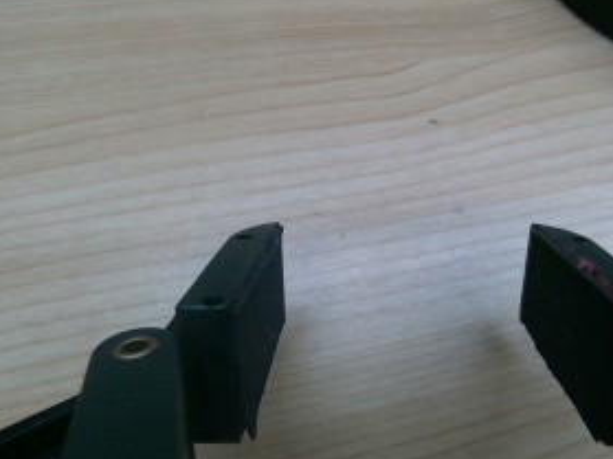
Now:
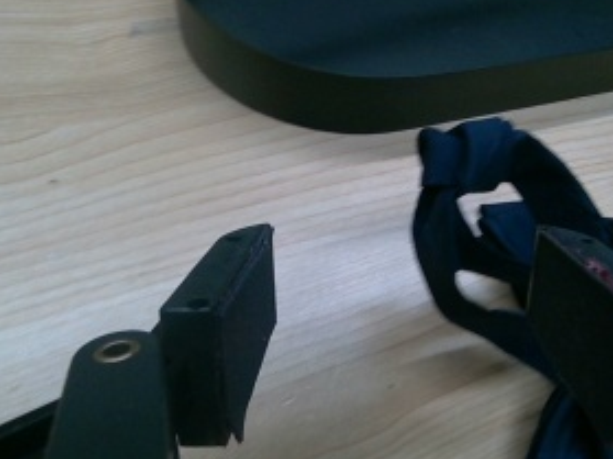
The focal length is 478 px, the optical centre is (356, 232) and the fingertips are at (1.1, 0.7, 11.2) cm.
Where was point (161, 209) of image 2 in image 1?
[559, 166]
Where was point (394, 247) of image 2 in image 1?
out of view
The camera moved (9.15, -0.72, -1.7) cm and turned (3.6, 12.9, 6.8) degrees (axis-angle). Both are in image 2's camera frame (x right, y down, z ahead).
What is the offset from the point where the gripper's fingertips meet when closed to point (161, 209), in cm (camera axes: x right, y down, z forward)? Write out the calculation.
Same point in image 1: (559, 166)
Lens distortion: small
Corrected for the turn = (559, 166) rotated by (-3.6, -12.9, -6.8) degrees = (434, 184)
Disparity in x = 434 − 161 = 273 px
Pixels from centre = 434 − 356 = 78 px
Depth = (focal length × move right − pixels from centre × move ahead) / disparity = (478 × 9.15 − 78 × (-1.7)) / 273 = (4373.7 − (-132.6)) / 273 = 4506.3 / 273 = 16.5 cm
Right of the camera = (x − centre x) × depth / focal length = (161 − 356) × 16.5 / 478 = -6.7 cm
Down from the camera = (y − centre y) × depth / focal length = (209 − 232) × 16.5 / 478 = -0.8 cm
From the fingertips = (right, down, depth) − fingertips = (-6.7, -0.8, 16.5) − (1.1, 0.7, 11.2) = (-7.8, -1.5, 5.3) cm
Between the fingers? no
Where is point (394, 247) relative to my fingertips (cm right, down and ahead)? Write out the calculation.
Same point in image 1: out of view, so can't triangulate
Depth by eye ≈ 16.9 cm
Right of the camera = (x − centre x) × depth / focal length = (394 − 356) × 16.9 / 478 = 1.3 cm
Down from the camera = (y − centre y) × depth / focal length = (247 − 232) × 16.9 / 478 = 0.5 cm
From the fingertips = (right, down, depth) − fingertips = (1.3, 0.5, 16.9) − (1.1, 0.7, 11.2) = (0.2, -0.2, 5.7) cm
Between the fingers? no
